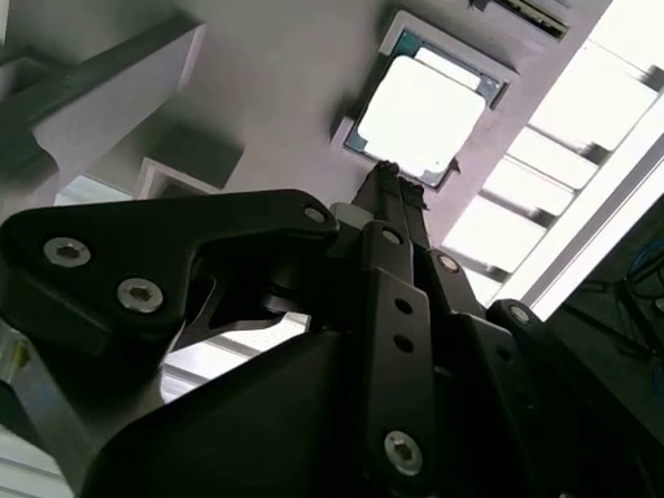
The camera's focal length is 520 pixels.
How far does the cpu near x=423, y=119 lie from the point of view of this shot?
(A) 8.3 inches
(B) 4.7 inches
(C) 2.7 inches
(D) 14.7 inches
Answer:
(A)
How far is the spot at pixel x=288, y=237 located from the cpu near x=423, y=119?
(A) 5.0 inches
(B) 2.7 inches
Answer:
(A)
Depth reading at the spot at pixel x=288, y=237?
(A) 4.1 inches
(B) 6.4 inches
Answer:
(A)
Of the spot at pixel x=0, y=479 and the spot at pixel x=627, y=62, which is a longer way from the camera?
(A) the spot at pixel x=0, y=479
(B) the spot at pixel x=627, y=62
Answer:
(A)
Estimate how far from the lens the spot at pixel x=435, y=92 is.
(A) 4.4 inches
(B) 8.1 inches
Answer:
(B)
